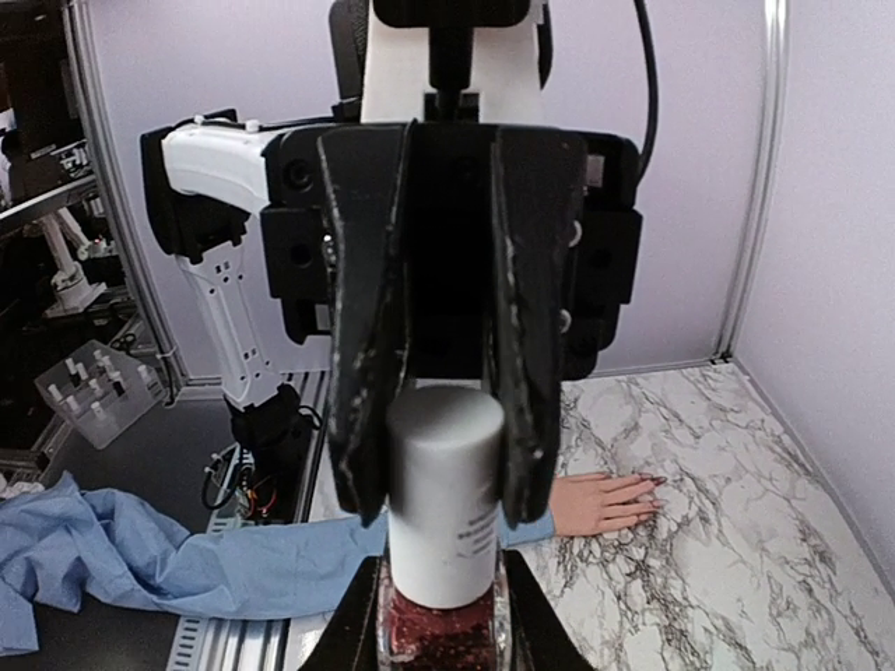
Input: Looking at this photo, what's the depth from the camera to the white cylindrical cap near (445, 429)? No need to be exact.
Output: 0.06 m.
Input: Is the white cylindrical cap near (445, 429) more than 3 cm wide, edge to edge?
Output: No.
